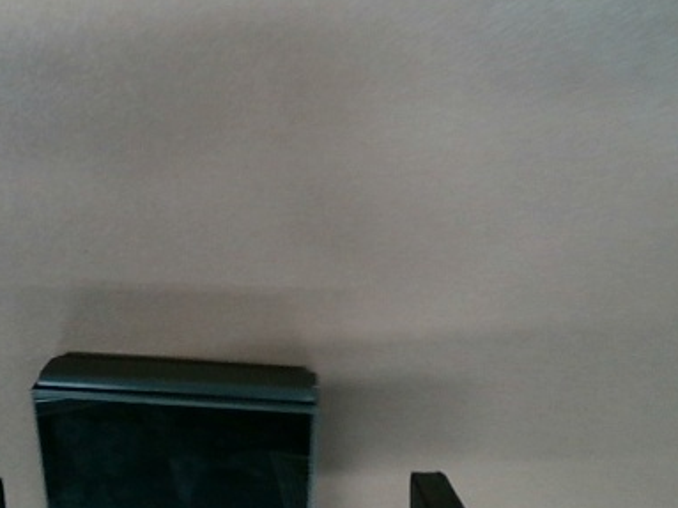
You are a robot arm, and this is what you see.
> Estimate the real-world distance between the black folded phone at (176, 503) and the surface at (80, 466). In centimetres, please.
2.6 centimetres
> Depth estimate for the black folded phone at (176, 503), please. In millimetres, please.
171 millimetres
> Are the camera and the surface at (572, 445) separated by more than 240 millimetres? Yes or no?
no
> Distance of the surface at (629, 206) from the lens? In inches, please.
6.4 inches
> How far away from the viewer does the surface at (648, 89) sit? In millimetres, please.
155 millimetres
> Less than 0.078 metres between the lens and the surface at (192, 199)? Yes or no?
no
